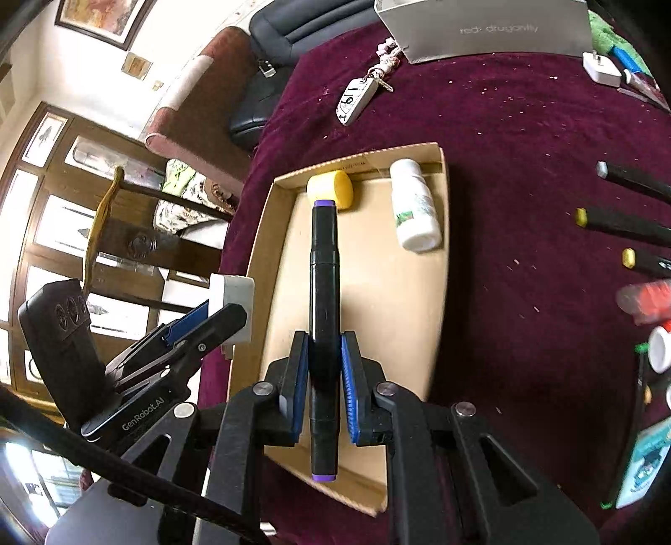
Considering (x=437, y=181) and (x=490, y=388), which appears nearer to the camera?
(x=490, y=388)

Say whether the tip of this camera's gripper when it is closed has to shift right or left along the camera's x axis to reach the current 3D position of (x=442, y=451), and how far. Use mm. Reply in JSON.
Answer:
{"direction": "right", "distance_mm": 36}

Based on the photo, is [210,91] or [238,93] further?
[238,93]

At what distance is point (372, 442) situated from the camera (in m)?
0.06

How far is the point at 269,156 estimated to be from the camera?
1.208ft

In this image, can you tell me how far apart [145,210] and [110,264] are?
73.7 centimetres

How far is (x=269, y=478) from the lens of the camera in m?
0.24

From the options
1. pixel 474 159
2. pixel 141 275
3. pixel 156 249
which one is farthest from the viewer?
pixel 141 275

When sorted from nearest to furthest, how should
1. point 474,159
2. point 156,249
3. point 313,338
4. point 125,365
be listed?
point 313,338 → point 125,365 → point 474,159 → point 156,249

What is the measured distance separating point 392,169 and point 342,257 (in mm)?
97

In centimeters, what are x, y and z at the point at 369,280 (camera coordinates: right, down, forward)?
(4.1, 0.4, 22.9)

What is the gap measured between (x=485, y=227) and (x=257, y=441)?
0.682 ft

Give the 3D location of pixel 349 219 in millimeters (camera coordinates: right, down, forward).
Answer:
(27, -58, 258)

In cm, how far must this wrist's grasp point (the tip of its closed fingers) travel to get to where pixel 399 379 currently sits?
9.8

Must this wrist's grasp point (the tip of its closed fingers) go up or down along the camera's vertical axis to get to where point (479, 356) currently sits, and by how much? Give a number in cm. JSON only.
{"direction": "down", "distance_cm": 2.4}

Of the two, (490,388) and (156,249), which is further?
(156,249)

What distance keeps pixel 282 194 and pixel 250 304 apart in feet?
0.59

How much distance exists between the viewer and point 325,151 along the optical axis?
31.1 cm

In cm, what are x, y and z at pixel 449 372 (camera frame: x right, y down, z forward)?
(9.7, 7.4, 17.1)

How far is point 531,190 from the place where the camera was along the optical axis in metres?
0.15

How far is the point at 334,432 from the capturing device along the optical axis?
0.351 feet

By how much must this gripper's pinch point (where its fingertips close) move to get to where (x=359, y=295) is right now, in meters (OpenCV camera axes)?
(0.031, -0.019, 0.103)

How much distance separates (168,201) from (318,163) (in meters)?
0.69

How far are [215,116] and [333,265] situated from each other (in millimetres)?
1355

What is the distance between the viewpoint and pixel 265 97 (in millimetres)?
1032

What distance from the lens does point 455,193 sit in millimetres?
198

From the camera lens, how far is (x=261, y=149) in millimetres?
395
